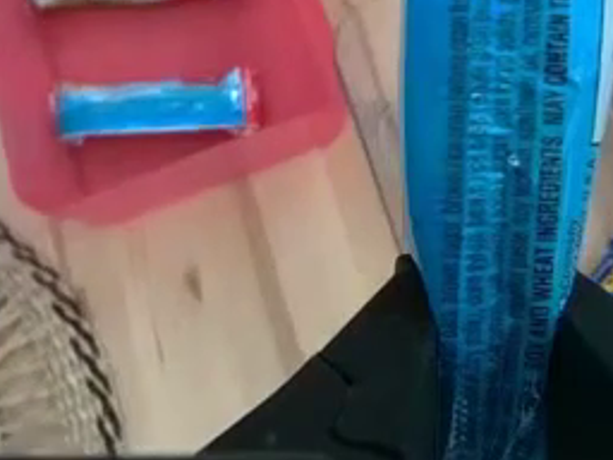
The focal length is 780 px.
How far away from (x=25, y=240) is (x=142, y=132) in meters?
0.09

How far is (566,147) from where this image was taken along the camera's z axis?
7.8cm

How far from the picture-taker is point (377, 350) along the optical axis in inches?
3.01

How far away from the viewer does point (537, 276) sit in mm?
81

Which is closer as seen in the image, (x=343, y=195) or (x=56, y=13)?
(x=343, y=195)

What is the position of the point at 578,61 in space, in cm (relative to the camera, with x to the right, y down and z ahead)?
(2.8, -1.7, 7.5)

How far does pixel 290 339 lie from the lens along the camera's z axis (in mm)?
450

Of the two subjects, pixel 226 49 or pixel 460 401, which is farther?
pixel 226 49

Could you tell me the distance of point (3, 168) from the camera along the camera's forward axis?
1.656 ft

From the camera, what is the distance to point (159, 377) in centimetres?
45.7

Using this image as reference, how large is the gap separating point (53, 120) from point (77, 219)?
6.8 cm

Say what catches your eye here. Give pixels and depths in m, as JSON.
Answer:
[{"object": "red tray", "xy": [154, 41], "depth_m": 0.509}, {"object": "blue granola bar", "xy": [513, 51], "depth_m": 0.076}]

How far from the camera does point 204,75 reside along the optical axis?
0.50 m

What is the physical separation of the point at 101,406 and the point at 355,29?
26.5 centimetres

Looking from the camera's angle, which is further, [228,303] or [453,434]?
[228,303]

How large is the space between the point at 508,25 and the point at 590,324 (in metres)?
0.03

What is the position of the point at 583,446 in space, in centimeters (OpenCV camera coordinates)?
(2.9, 2.3, 8.0)

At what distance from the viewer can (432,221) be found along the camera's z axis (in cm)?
8.2
